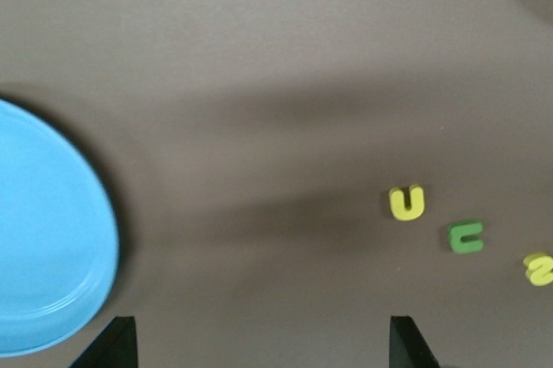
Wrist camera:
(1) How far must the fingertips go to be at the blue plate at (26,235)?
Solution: The fingertips are 9.1 inches from the blue plate.
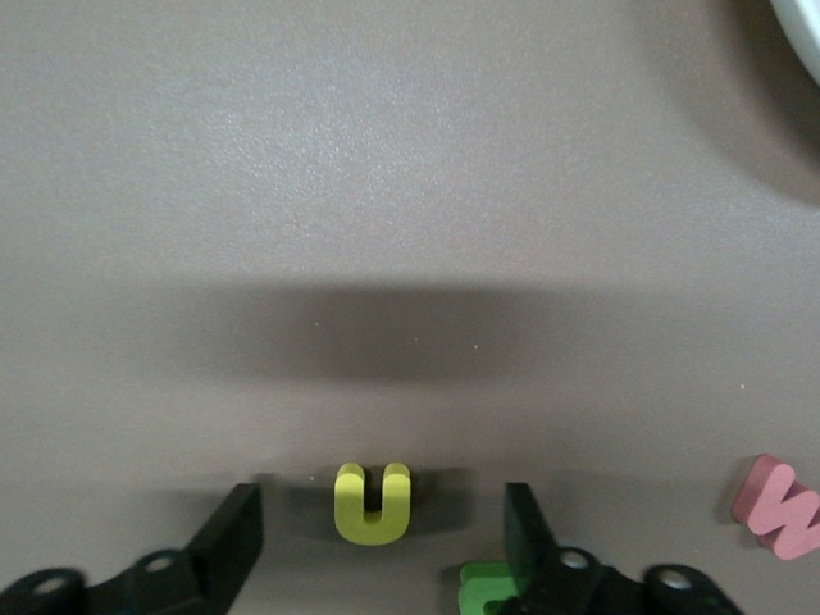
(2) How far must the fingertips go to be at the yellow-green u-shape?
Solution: The fingertips are 0.5 inches from the yellow-green u-shape.
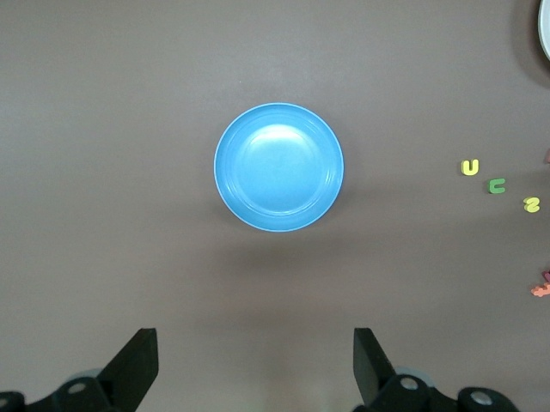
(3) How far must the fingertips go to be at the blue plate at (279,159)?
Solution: The fingertips are 15.1 inches from the blue plate.
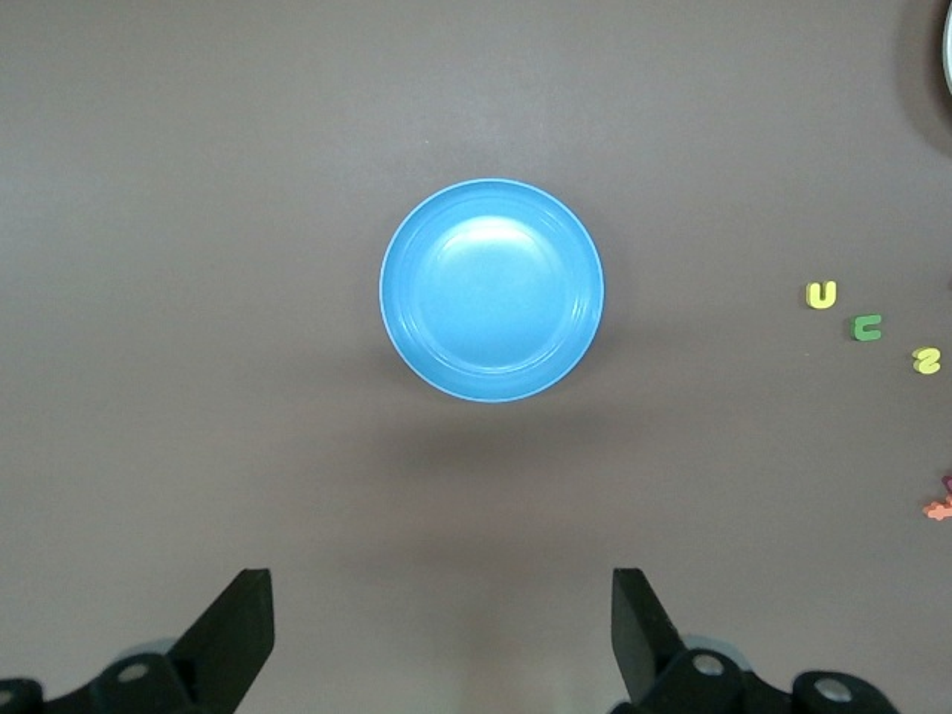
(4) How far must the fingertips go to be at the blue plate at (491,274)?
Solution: The fingertips are 15.2 inches from the blue plate.
